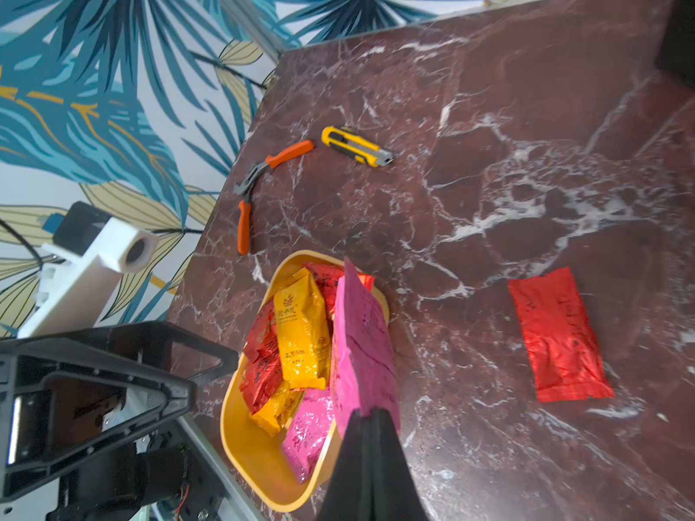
Which one's further back, the spot at x=571, y=469 or the spot at x=147, y=489? the spot at x=147, y=489
Which one's further back, the spot at x=656, y=387 or the spot at x=423, y=489? the spot at x=423, y=489
Which one's further back, the spot at x=286, y=456 or the spot at x=253, y=62? the spot at x=253, y=62
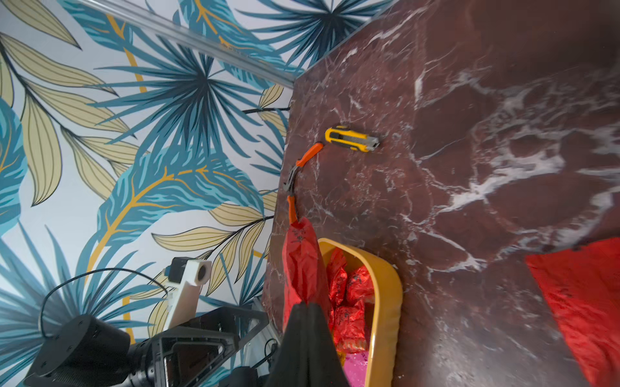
Which one's further back, the spot at x=381, y=89 or the spot at x=85, y=169? the spot at x=85, y=169
Which one's further back, the spot at x=294, y=233 or the spot at x=329, y=358? the spot at x=294, y=233
Which one's further back, the spot at x=255, y=159 or the spot at x=476, y=336? the spot at x=255, y=159
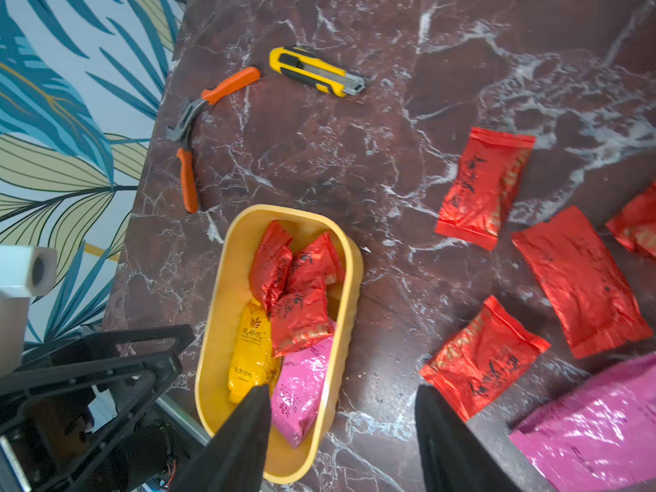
Which one's further back, the spot at x=228, y=133 or the spot at x=107, y=324? the spot at x=107, y=324
Which one's further back, the spot at x=240, y=355 or the spot at x=587, y=477? the spot at x=240, y=355
Which one's further back, the spot at x=556, y=74 or the spot at x=250, y=417? the spot at x=556, y=74
